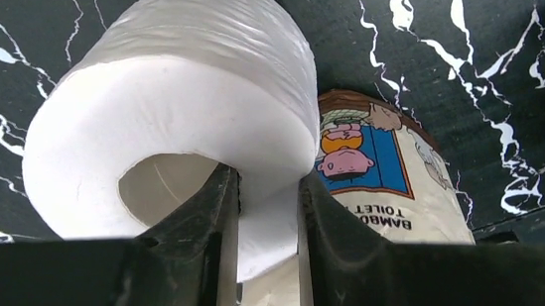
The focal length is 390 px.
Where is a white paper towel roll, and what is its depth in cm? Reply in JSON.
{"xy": [177, 93], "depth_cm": 11.4}
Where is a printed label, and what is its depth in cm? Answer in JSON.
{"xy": [386, 177], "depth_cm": 16.5}
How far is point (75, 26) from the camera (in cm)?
20.9
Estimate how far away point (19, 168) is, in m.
0.27
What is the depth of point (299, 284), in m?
0.14
